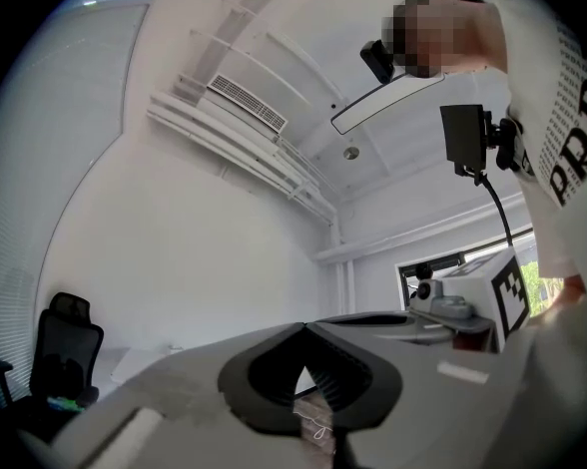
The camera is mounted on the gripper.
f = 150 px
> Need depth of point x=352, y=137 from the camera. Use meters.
roughly 2.02 metres
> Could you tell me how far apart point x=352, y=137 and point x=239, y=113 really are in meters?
roughly 1.63 metres
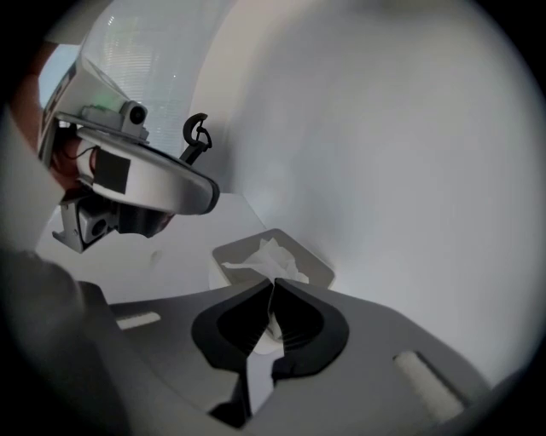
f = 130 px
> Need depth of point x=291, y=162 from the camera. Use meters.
roughly 0.28 metres
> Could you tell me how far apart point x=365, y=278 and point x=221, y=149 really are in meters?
roughly 1.12 metres
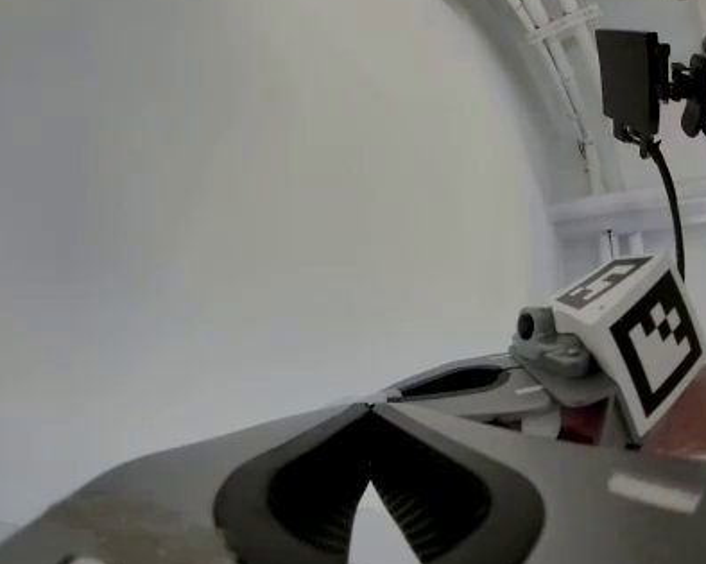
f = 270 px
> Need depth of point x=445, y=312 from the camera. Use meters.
roughly 0.78 metres
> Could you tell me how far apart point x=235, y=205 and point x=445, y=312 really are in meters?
roughly 0.63 metres
